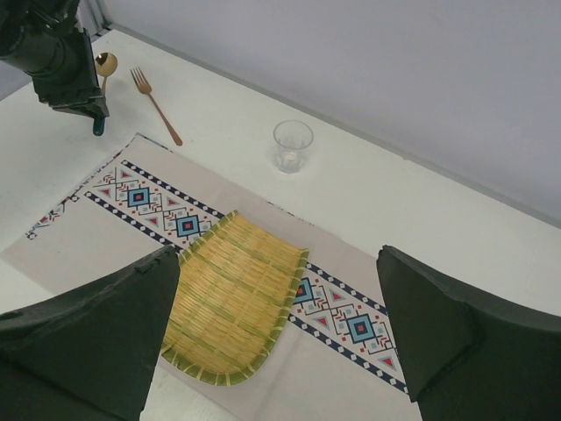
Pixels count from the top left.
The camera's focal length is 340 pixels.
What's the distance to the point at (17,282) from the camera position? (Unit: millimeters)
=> 452 mm
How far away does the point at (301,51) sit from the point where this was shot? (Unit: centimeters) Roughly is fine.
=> 60 cm
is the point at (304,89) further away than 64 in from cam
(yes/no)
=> no
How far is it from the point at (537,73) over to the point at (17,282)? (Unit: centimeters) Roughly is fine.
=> 75 cm
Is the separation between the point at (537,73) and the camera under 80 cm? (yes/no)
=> yes
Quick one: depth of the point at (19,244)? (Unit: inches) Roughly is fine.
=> 19 in
